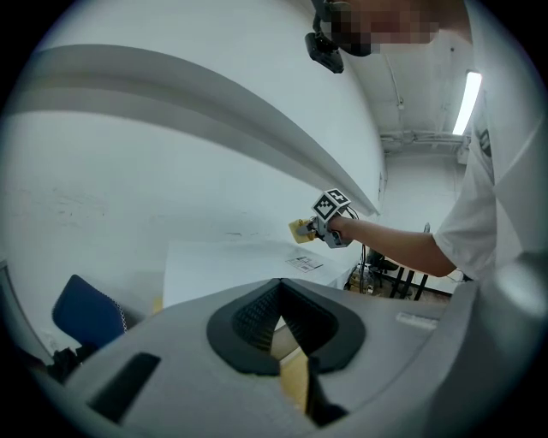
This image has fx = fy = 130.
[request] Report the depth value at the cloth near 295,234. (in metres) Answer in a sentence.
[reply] The cloth near 295,234 appears at a camera distance of 0.468 m.
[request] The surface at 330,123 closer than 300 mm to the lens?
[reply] No
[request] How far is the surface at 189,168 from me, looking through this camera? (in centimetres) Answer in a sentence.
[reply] In camera coordinates, the surface at 189,168 has a depth of 39.4 cm.
